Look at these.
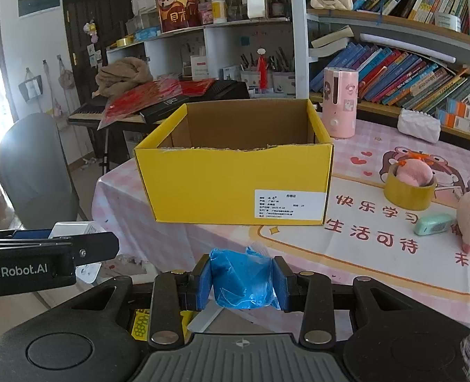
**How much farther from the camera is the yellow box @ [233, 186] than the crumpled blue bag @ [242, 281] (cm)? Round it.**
about 19 centimetres

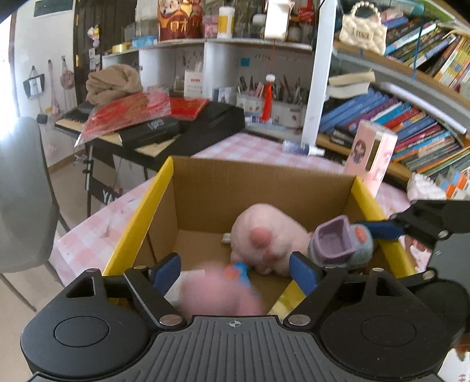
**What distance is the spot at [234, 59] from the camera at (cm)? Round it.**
about 75 centimetres

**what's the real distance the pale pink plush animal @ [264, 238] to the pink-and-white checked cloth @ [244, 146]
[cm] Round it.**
about 39 centimetres

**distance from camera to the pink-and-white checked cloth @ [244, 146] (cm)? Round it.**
about 56 centimetres

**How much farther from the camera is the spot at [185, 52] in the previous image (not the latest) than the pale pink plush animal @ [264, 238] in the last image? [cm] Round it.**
102 centimetres

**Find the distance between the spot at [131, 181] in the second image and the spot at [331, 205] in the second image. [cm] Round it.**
about 119 centimetres

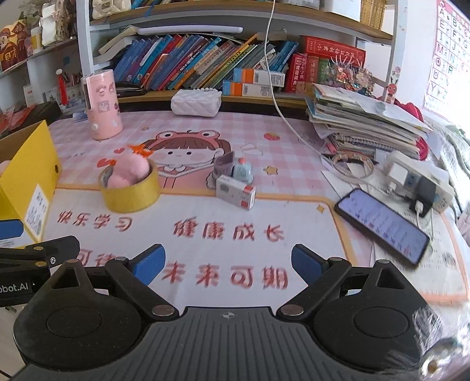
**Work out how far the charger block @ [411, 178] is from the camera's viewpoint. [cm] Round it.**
about 29 centimetres

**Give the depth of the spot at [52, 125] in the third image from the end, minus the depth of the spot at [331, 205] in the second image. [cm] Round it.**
66 centimetres

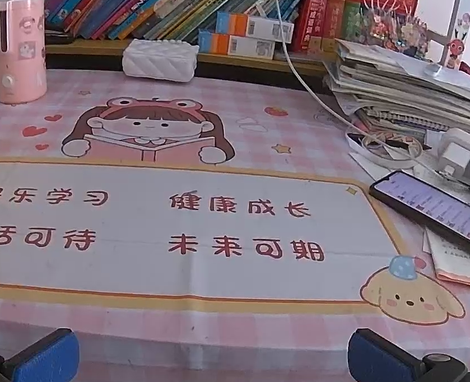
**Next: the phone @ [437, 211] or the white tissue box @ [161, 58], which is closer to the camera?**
the phone

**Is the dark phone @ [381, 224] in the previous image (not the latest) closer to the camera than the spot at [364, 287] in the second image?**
no

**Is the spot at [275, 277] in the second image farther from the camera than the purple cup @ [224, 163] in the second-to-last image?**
no

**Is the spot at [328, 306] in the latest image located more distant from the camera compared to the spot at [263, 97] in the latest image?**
no

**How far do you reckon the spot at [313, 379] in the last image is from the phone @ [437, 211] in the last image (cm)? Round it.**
about 25 centimetres

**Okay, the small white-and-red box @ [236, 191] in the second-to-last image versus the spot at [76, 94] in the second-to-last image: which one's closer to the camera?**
the small white-and-red box @ [236, 191] in the second-to-last image

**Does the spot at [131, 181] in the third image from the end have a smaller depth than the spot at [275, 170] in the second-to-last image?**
no

